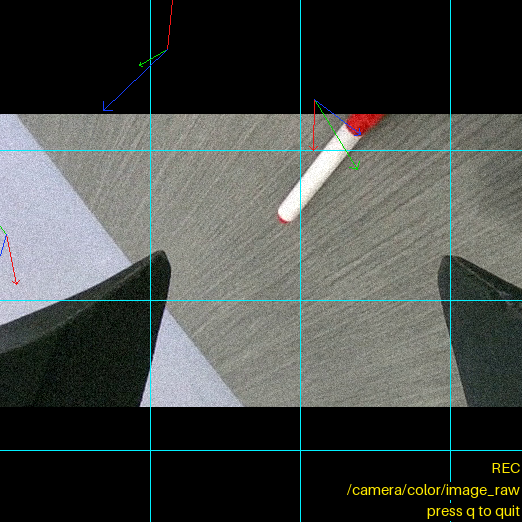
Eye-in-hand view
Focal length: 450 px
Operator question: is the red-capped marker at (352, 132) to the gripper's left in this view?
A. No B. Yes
A. No

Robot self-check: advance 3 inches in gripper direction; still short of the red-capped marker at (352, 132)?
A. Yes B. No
B. No

